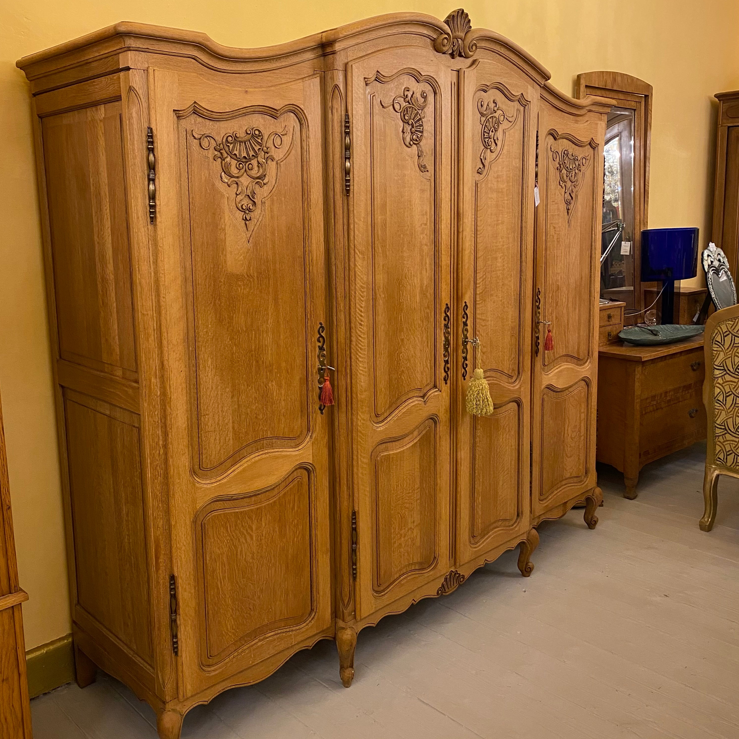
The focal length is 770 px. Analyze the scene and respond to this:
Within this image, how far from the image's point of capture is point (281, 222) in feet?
6.33

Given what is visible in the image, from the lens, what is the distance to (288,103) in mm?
1895

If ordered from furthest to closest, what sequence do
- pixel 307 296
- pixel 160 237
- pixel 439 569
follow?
pixel 439 569
pixel 307 296
pixel 160 237

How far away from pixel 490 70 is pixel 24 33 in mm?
1317

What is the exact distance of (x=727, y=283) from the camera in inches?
173

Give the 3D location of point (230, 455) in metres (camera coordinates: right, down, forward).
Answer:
(-0.35, 0.21, 1.92)

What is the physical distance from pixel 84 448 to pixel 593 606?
1.78 meters

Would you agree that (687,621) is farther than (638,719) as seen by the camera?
Yes

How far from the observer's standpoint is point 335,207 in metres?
2.03

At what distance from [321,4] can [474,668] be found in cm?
220

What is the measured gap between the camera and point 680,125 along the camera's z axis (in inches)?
179

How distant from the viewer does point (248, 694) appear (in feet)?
7.31

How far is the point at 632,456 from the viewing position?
3.62m

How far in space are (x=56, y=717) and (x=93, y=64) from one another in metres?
1.69

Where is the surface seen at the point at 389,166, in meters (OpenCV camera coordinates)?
(0.05, -0.56, 2.12)

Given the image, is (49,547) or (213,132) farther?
(49,547)

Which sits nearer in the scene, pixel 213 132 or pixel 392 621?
pixel 213 132

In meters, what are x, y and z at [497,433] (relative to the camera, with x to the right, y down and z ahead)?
(0.44, 0.22, 2.67)

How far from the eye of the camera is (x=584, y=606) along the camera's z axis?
2694 mm

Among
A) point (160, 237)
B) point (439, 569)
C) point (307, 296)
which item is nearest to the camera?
point (160, 237)

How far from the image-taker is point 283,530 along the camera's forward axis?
207 centimetres

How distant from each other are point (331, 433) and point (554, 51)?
240 cm

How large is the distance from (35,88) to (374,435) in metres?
1.27
